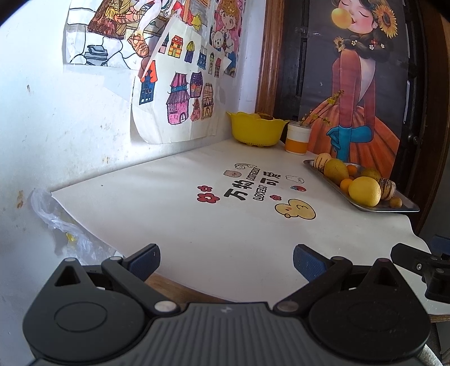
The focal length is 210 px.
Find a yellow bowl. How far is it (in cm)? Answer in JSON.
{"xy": [250, 130], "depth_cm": 62.1}
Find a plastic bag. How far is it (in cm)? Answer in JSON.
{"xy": [83, 245], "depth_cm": 15.8}
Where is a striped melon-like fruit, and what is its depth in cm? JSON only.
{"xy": [322, 158], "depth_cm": 45.9}
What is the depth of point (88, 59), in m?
0.175
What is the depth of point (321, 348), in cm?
3.9
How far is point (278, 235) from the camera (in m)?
0.217
